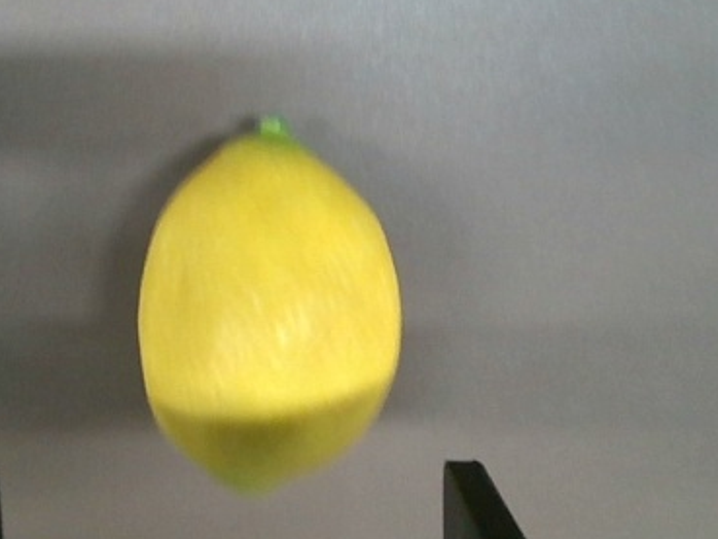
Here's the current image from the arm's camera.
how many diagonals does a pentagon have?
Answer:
a pentagon has five diagonals.
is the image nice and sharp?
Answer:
not really, it looks a bit soft and blurry.
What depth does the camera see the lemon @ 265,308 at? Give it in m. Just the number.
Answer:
0.156
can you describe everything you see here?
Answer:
a yellow lemon with a small green stem tip sits on a plain grey surface. bands of shadow fall across the surface, and one darkens the bottom part of the fruit. a dark pointed shape, probably part of the gripper, pokes in at the bottom edge.
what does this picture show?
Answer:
it's a close view of a lemon on a plain grey surface, with a bit of something dark at the bottom edge.
